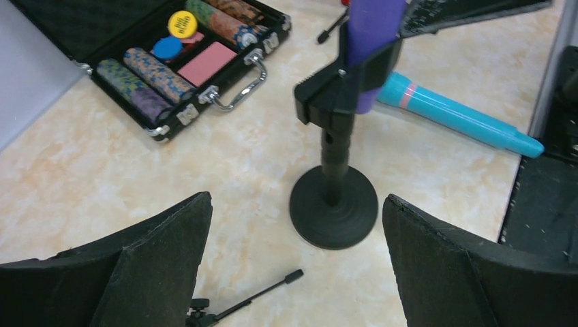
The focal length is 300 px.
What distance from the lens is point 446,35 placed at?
19.08 inches

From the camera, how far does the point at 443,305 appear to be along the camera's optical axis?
8.6 centimetres

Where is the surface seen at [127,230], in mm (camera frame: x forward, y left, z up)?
(96, 55, -22)

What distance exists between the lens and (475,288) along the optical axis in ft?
0.231

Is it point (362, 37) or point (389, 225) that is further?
point (362, 37)

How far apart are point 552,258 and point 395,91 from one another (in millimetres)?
259

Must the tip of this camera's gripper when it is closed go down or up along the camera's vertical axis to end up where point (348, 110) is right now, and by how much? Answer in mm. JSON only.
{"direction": "up", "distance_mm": 49}

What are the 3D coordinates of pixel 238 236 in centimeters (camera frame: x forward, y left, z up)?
(36.9, 6.9, -9.1)

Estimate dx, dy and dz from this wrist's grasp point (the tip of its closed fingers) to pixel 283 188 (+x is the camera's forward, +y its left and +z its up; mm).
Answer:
(243, 14, -14)

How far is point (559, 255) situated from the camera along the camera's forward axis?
31.4 centimetres

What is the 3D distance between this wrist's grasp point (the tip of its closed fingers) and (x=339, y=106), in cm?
5.9

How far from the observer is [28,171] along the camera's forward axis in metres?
0.455

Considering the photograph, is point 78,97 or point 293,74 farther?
point 78,97

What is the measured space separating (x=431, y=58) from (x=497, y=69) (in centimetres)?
9.7

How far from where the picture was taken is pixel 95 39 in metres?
0.498

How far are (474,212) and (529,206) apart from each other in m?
0.062

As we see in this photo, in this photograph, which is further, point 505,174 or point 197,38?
point 197,38

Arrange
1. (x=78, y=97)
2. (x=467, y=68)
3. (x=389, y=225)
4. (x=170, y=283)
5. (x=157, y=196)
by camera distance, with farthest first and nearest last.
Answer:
1. (x=78, y=97)
2. (x=467, y=68)
3. (x=157, y=196)
4. (x=389, y=225)
5. (x=170, y=283)

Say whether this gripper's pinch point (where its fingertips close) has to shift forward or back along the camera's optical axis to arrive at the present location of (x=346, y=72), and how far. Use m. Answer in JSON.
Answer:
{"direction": "forward", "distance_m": 0.027}

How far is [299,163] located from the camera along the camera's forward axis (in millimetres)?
407

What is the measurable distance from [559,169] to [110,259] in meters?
0.469

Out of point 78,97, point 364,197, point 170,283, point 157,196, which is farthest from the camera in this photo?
point 78,97

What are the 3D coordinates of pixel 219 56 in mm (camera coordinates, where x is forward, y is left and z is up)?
(490, 123, 178)

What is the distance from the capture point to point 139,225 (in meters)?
0.100

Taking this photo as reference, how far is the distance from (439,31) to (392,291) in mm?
422

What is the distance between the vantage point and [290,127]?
0.435m

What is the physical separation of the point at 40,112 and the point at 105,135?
16.7 cm
